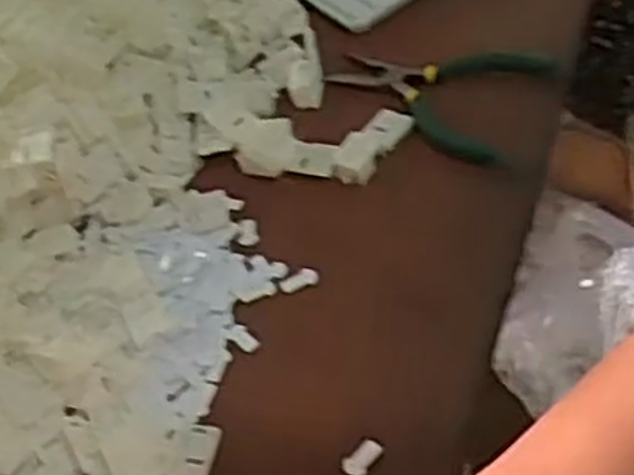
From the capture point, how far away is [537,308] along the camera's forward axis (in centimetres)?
92.0

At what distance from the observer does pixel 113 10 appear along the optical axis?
0.61 meters

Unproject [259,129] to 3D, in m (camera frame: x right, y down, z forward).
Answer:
(-0.032, -0.059, 0.545)

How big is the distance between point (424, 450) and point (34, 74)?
0.29m

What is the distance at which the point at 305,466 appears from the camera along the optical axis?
0.43m

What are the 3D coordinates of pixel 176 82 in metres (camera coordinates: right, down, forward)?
(-0.083, -0.092, 0.588)

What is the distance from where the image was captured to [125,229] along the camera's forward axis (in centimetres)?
52.1

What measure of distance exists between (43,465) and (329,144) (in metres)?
0.23

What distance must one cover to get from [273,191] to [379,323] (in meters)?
0.10

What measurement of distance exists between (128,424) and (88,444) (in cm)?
2.0

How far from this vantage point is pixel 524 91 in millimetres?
547

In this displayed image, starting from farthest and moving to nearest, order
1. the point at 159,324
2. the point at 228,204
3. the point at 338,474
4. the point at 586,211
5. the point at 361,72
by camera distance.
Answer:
the point at 586,211, the point at 361,72, the point at 228,204, the point at 159,324, the point at 338,474

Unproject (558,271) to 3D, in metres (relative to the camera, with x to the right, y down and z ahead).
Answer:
(0.220, 0.031, 0.922)

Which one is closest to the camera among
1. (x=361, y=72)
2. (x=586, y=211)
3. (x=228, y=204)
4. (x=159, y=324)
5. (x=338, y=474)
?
(x=338, y=474)

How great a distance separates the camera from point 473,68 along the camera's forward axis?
575 millimetres

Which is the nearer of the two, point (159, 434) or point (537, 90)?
point (159, 434)

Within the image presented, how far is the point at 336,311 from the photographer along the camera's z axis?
0.48 m

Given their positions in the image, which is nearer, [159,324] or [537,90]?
[159,324]

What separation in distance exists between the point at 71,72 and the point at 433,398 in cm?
27.5

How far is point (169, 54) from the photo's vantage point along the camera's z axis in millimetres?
605

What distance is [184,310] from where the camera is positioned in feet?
1.58

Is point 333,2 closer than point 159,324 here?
No

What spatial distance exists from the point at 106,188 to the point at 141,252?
0.05 meters
